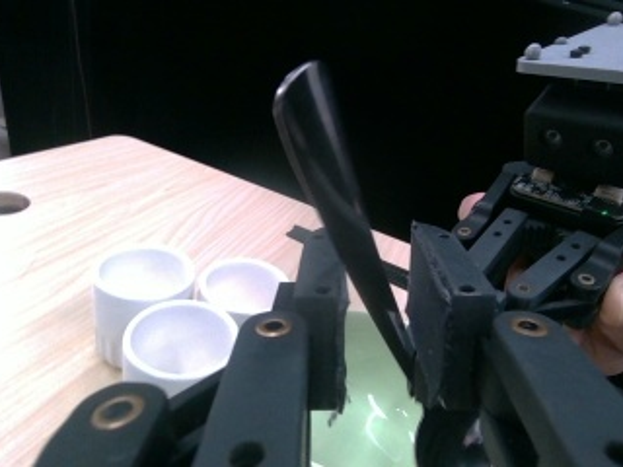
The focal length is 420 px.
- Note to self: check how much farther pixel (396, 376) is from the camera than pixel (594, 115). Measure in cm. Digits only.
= 12.5
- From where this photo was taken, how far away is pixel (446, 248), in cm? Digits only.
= 9.3
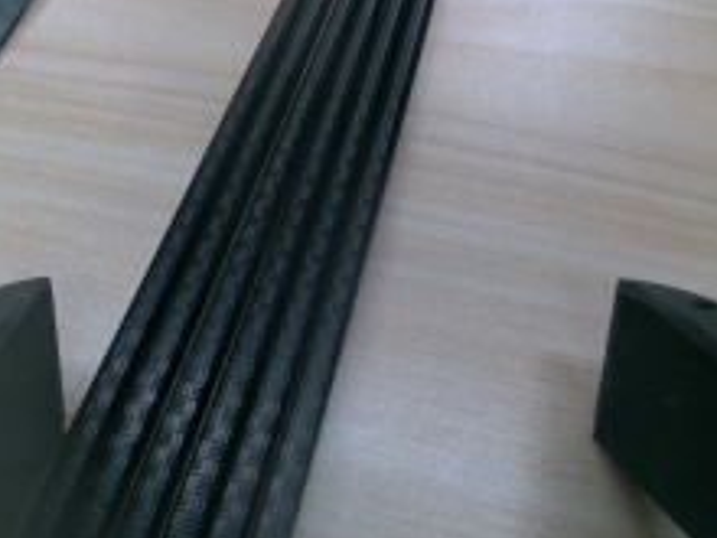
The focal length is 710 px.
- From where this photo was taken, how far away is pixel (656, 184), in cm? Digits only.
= 13.1
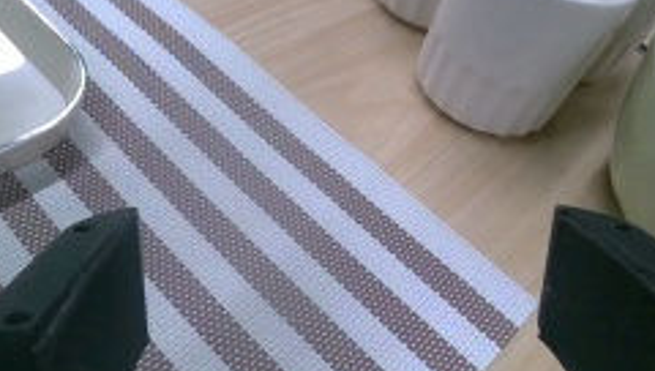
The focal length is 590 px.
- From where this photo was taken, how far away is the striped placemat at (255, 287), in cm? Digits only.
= 18.2
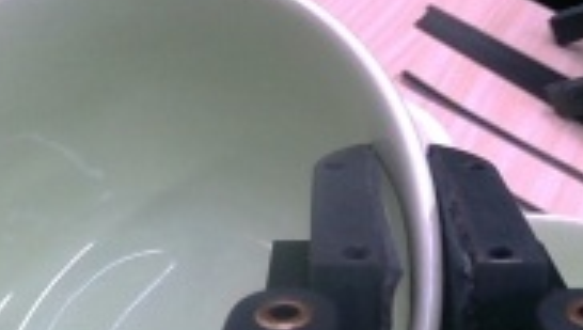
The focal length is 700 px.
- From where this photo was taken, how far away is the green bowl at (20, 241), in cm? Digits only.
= 18.4
